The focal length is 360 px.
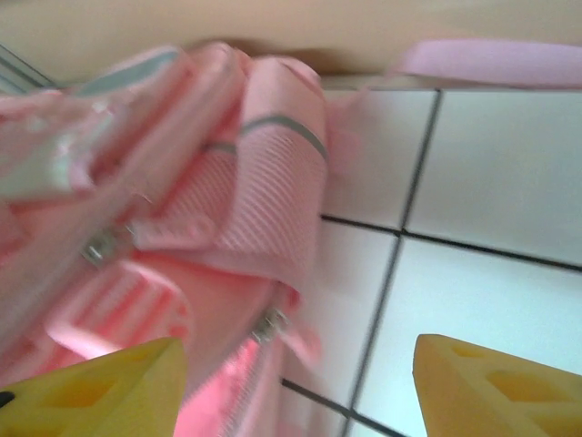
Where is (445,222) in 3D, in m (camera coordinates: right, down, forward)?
(0.085, 0.000, 0.197)

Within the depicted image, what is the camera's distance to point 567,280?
6.47 inches

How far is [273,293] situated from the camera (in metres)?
0.151

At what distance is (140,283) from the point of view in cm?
14.5

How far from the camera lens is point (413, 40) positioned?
0.728 ft

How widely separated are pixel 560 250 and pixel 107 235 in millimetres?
207

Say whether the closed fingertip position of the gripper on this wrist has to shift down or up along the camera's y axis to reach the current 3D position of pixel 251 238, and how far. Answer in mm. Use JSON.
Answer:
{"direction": "up", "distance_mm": 28}

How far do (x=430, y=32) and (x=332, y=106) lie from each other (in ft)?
0.250

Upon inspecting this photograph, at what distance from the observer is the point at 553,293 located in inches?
6.49

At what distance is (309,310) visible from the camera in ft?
0.692

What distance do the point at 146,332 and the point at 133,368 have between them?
0.066 meters

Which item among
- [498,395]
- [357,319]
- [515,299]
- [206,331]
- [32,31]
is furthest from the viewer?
[32,31]

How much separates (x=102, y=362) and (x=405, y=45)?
23.6 centimetres

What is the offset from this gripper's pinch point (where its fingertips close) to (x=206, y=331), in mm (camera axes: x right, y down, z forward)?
(-34, 7, 42)

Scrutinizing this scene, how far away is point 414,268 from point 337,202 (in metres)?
0.062

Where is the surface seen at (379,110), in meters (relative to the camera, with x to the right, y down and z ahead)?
(0.060, -0.075, 0.240)

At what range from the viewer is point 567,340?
15.7 centimetres

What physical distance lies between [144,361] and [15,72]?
0.564 meters

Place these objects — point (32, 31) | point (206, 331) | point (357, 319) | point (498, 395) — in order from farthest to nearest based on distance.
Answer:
point (32, 31) > point (357, 319) > point (206, 331) > point (498, 395)

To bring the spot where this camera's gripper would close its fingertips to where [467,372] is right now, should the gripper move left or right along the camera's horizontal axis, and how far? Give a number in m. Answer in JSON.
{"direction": "right", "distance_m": 0.032}

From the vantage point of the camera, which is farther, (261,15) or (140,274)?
(261,15)

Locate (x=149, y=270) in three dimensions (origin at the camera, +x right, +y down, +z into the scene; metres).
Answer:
(-0.057, 0.020, 0.145)

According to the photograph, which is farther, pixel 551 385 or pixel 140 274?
pixel 140 274

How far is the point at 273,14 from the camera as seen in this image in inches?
9.64

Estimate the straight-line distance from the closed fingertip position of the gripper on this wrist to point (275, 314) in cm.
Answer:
5.8

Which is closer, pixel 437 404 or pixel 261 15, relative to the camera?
pixel 437 404

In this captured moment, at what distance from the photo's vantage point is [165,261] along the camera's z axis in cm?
15.0
